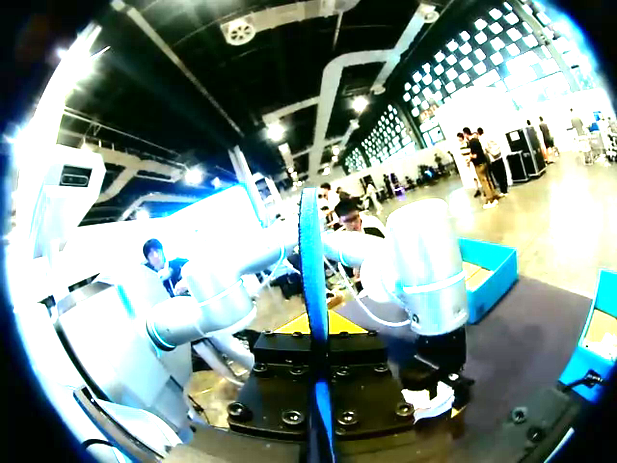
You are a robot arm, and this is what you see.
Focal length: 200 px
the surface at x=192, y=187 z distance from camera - 5.24 m
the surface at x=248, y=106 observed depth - 4.14 m
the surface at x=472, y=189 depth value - 4.59 m
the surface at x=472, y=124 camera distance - 3.60 m
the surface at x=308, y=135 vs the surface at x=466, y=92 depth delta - 3.15 m
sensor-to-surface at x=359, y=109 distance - 5.78 m
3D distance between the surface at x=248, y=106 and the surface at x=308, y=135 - 2.59 m
